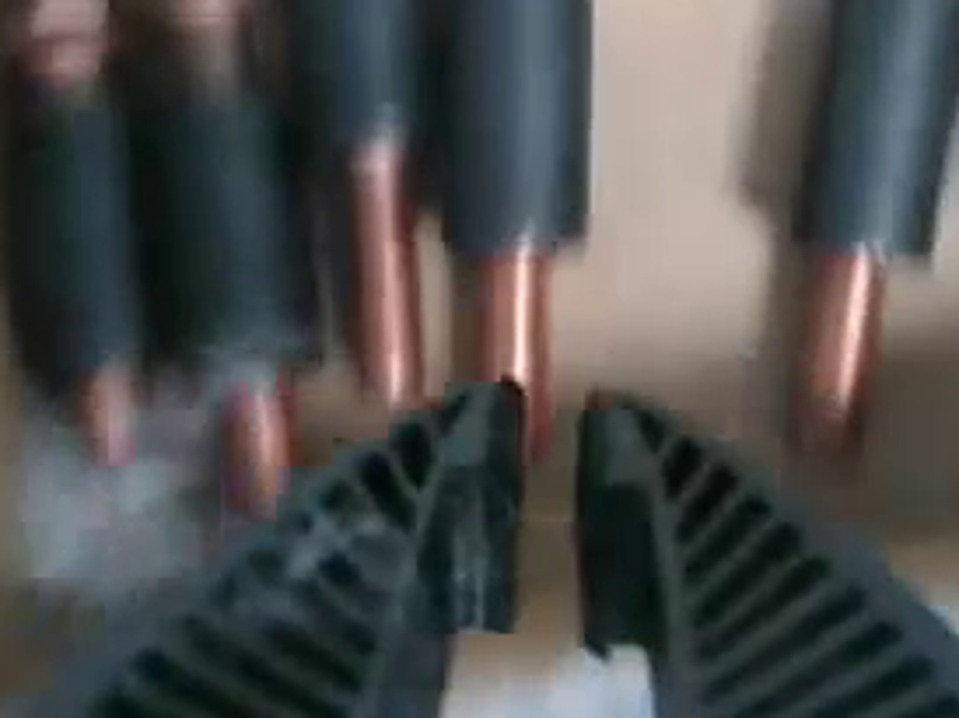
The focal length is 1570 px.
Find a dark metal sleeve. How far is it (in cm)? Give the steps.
Location: (887, 92)
Opposite edges: (815, 96), (953, 119)
Size in the image = √((953 - 815)² + (119 - 96)²) = 140 px
True size ≈ 1.7 cm
Depth = focal length × true size / size in the image = 1570 × 1.7 / 140 = 19.1 cm
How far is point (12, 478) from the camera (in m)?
0.187
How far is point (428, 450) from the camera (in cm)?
11.6
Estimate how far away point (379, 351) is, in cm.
19.2
